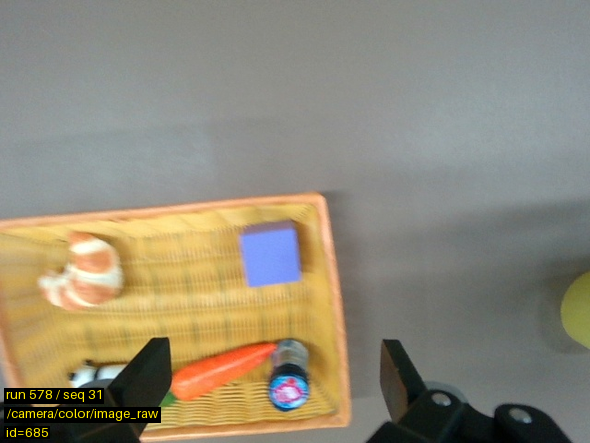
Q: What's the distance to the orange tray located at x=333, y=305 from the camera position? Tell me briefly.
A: It's about 40.0 cm away.
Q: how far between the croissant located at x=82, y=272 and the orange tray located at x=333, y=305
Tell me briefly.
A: Around 29.1 cm.
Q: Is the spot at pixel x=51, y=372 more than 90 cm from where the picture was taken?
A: Nope.
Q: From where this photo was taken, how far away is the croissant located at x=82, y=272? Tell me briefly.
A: Its depth is about 41.0 cm.
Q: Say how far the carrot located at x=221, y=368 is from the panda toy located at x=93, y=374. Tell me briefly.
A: That's roughly 16.4 cm.
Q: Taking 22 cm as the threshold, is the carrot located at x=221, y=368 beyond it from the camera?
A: Yep.
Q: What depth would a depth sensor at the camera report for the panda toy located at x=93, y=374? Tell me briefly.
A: Around 45.2 cm.
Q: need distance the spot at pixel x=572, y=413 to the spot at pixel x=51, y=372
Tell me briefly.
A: Around 71.2 cm.
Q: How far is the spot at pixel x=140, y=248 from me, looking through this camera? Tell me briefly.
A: The depth is 45.6 cm.
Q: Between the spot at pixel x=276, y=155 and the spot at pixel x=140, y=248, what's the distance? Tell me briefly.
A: Looks like 21.0 cm.
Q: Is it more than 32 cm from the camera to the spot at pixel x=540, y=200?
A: Yep.
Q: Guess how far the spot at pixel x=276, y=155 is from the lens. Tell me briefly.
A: About 44.6 cm from the camera.
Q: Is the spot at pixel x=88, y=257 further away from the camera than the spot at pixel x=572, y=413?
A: Nope.
